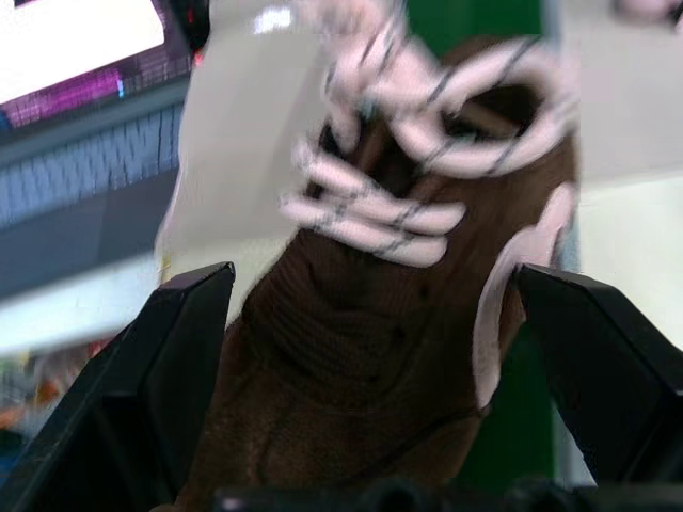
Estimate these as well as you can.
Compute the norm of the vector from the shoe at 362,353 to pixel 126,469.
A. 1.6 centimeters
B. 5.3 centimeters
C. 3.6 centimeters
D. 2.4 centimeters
B
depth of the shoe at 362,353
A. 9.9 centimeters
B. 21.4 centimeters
A
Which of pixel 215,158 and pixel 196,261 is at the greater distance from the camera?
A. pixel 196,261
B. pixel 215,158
B
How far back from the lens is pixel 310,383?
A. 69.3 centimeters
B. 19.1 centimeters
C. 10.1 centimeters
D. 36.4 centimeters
C
